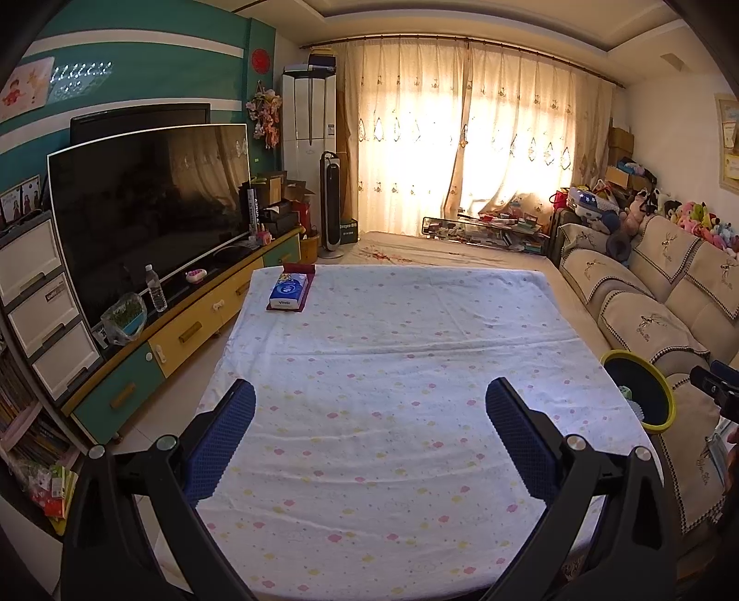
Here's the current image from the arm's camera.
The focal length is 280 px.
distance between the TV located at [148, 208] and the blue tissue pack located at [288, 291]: 1.286 m
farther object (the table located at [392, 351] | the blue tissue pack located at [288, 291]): The blue tissue pack
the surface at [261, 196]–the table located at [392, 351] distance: 1.907 m
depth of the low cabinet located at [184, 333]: 1.190 m
